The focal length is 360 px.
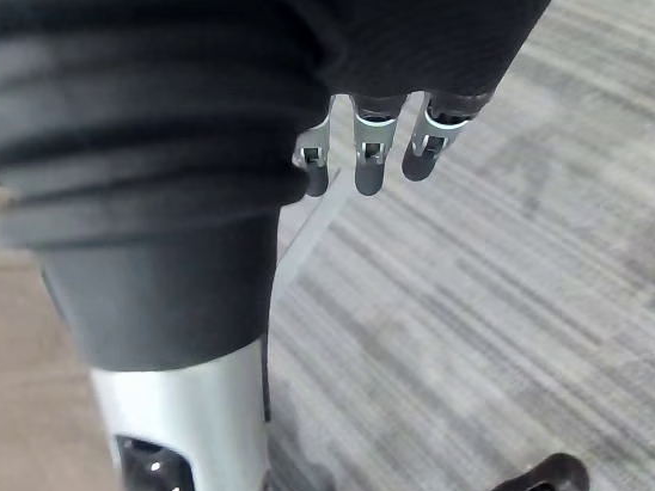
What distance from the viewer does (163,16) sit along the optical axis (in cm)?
4.4

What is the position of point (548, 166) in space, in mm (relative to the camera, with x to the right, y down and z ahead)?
(326, -116, 551)

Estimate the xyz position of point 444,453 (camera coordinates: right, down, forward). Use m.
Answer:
(0.185, 0.330, 0.556)

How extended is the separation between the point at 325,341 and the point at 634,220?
49.9 cm

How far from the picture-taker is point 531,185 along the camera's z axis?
55.7cm

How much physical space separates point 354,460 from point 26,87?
706mm

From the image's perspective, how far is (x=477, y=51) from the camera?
0.083m

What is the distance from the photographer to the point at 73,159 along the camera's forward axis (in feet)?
0.143

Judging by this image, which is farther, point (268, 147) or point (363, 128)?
point (363, 128)

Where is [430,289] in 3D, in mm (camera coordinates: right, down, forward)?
(171, 73, 597)

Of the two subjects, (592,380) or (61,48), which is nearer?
(61,48)

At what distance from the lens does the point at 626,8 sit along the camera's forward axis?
1.752ft

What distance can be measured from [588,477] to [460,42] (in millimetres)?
634

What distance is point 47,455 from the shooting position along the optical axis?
43.9cm

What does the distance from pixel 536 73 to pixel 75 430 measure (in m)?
0.851

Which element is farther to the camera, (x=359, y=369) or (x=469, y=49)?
(x=359, y=369)

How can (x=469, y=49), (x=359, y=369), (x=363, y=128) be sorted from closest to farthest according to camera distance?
(x=469, y=49), (x=363, y=128), (x=359, y=369)

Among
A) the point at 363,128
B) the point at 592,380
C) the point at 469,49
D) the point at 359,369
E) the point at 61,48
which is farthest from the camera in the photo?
the point at 359,369

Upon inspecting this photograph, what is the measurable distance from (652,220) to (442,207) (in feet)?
0.888

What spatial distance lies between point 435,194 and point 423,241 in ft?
0.267

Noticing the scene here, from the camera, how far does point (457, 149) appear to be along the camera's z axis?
0.608 meters

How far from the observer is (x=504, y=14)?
0.075 metres

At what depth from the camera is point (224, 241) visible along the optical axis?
0.176 ft
